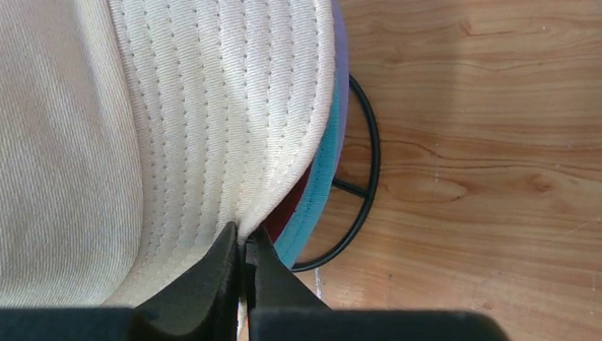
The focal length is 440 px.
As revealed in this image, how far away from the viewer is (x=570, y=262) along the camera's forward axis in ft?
0.62

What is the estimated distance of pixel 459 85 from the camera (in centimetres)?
22.5

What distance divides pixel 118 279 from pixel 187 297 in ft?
0.22

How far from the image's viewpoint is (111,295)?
136mm

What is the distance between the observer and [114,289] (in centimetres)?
13.6

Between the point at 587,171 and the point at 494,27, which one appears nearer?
the point at 587,171

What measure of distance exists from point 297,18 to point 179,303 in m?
0.09

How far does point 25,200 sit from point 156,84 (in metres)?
0.05

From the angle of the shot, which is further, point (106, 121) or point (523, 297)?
point (523, 297)

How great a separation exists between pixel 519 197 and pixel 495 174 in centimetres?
1.5

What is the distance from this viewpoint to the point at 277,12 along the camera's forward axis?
131 mm

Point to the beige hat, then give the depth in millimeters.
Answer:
(205, 89), 133 millimeters

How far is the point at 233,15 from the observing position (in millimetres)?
130

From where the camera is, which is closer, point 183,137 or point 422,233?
point 183,137

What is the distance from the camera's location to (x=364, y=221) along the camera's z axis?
0.26 metres

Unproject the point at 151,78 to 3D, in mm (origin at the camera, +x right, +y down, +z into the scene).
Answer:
(-46, -28, 130)

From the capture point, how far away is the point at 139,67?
129 mm

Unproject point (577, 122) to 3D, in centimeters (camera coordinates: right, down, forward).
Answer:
(11.5, -2.0, 19.2)
